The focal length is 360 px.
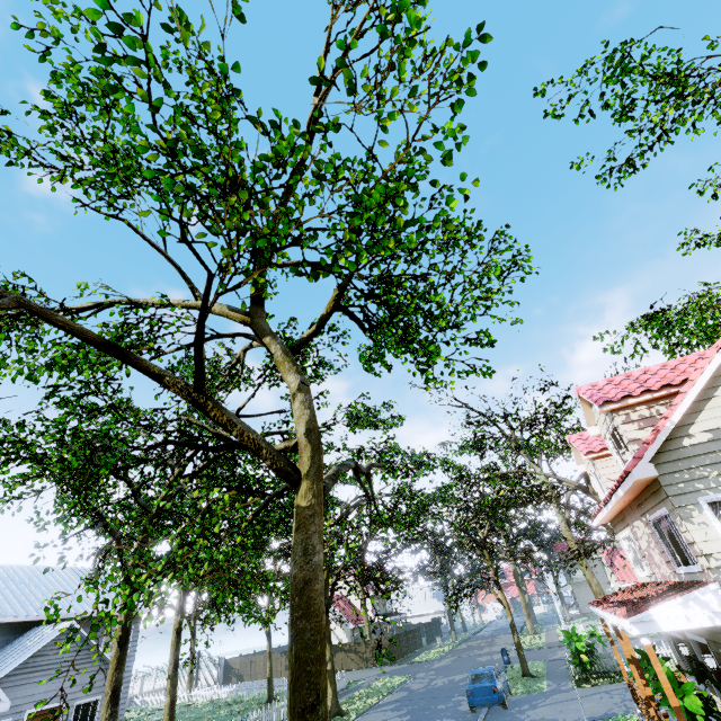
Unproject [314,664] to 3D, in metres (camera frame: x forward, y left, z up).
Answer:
(3.91, 0.49, -3.29)

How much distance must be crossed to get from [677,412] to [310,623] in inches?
397

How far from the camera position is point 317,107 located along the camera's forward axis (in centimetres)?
678

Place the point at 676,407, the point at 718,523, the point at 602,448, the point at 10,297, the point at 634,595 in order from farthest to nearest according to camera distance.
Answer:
the point at 602,448
the point at 634,595
the point at 676,407
the point at 718,523
the point at 10,297

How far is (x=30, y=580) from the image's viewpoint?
22.0 metres

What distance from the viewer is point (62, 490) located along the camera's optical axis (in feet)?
39.6

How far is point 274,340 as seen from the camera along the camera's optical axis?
22.2ft

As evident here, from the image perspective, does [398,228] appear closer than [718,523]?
Yes

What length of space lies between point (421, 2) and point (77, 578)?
34.4m

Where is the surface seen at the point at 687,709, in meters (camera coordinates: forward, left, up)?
(8.30, -7.54, -8.03)

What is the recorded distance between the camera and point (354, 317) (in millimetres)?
7930

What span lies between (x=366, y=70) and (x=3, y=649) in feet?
92.3

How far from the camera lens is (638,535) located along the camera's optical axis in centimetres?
1194

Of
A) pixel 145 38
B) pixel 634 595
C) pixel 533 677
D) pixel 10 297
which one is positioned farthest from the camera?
pixel 533 677

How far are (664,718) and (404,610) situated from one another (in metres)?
61.6

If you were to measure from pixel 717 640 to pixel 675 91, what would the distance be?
14.1 m

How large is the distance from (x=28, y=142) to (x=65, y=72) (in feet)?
7.51

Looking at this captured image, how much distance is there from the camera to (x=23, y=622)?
1894cm

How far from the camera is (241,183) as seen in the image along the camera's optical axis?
3.99m

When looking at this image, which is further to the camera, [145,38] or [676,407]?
[676,407]

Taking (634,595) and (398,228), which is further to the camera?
(634,595)

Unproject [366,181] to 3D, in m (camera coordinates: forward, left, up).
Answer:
(6.73, -0.12, 3.33)

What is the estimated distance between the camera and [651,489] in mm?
9406
